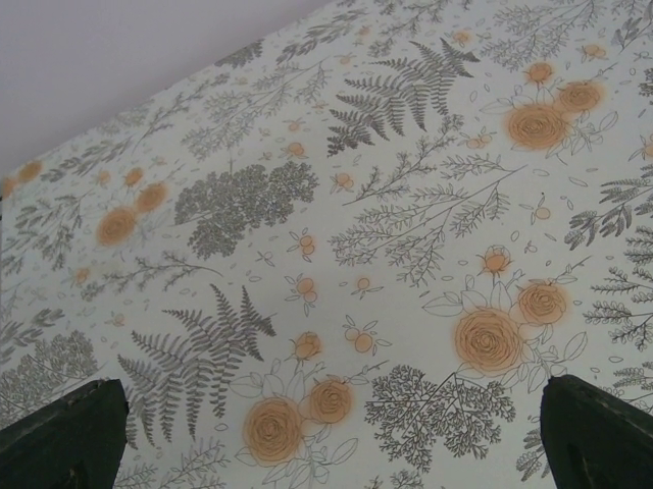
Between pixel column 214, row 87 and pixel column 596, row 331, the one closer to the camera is pixel column 596, row 331.
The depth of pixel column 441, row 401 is 10 inches.
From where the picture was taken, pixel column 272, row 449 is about 11 inches away.
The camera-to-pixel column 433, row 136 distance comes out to 14 inches.
